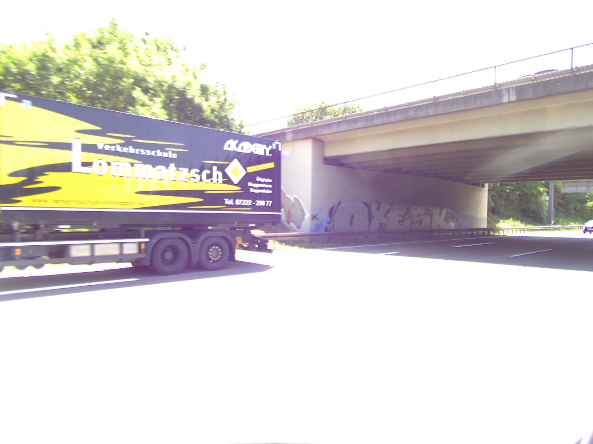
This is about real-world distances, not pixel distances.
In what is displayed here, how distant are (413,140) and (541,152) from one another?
912 cm

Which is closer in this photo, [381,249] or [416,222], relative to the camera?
[381,249]

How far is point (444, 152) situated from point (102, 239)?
21.1 m

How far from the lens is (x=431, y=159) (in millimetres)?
27014

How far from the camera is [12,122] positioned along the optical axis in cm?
881

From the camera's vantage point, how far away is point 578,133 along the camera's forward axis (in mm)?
16949

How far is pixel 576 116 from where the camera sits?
14745 millimetres

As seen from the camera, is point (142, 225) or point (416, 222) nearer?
point (142, 225)

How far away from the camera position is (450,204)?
34890mm

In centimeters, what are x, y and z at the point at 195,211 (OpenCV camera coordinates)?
(-276, -27, 991)

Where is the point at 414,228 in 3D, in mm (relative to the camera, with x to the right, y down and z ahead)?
(9570, 472, 30692)

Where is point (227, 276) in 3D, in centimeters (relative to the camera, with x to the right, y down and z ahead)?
(-177, 133, 932)

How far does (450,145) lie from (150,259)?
1727 centimetres

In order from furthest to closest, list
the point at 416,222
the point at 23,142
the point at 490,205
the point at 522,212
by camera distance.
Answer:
the point at 522,212 > the point at 490,205 > the point at 416,222 > the point at 23,142

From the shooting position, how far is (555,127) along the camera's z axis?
15.3 metres

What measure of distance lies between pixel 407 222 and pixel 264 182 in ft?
69.0

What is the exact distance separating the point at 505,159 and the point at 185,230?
24.2 metres

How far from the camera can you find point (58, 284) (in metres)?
7.94

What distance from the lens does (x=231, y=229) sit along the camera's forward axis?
456 inches

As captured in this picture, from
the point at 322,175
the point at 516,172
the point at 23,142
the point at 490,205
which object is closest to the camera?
the point at 23,142

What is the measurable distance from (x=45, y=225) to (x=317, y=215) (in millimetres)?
16311

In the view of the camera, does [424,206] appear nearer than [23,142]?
No

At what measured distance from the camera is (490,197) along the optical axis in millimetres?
48779
